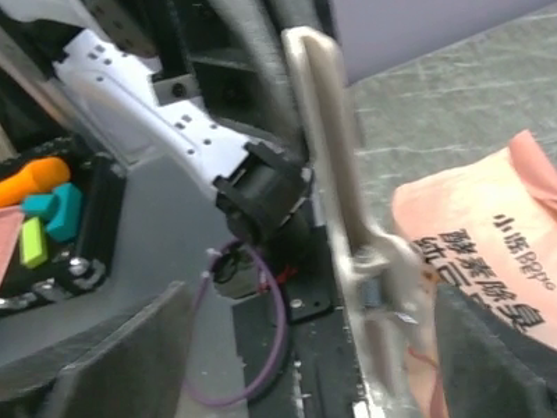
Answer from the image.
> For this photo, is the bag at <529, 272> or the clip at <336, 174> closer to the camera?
the clip
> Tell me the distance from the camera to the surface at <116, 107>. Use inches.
21 inches
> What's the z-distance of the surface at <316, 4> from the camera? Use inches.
9 inches
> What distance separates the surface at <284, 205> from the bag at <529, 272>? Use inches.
10 inches
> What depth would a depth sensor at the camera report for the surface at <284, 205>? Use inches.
21 inches
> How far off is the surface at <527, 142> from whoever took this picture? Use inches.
15 inches
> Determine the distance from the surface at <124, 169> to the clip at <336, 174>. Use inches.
29 inches
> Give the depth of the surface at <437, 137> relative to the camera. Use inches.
26 inches
